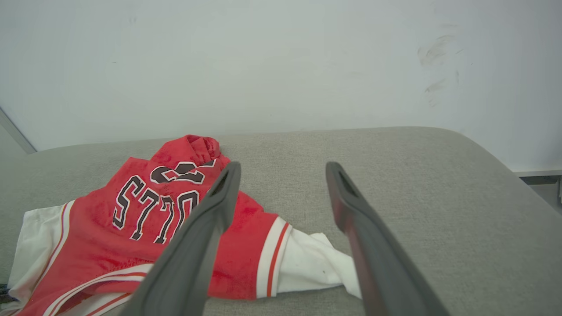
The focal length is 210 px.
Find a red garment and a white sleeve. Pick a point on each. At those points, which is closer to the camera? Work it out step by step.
Red garment: pixel (120, 224), depth ≈ 25.2 cm
White sleeve: pixel (317, 268), depth ≈ 19.6 cm
Comparison: 19.6 < 25.2
Answer: white sleeve
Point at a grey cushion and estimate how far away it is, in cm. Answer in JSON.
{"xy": [473, 224], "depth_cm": 24.0}
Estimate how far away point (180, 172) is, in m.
0.291
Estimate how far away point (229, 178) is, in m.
0.095
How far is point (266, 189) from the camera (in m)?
0.308
